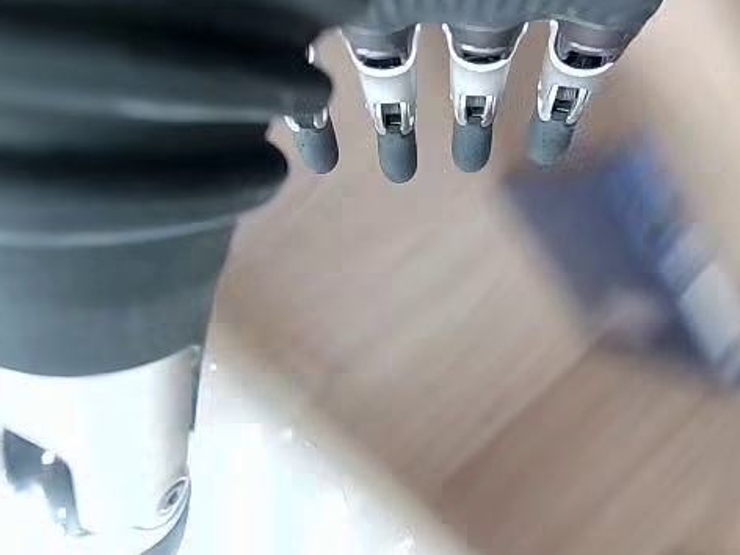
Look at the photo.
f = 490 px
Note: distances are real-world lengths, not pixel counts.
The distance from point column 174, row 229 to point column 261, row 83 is 0.02 metres.
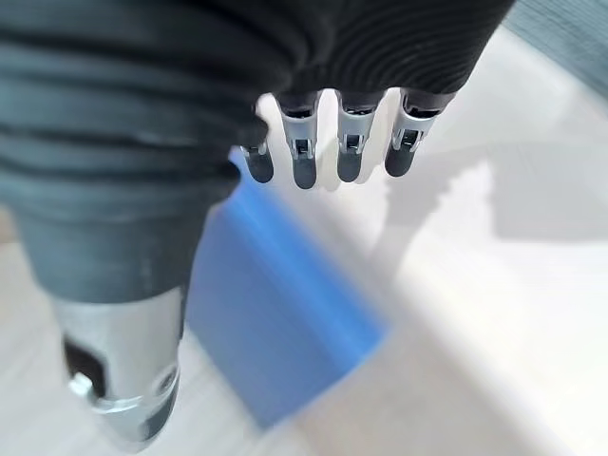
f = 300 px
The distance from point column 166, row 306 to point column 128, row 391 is 0.02 metres.
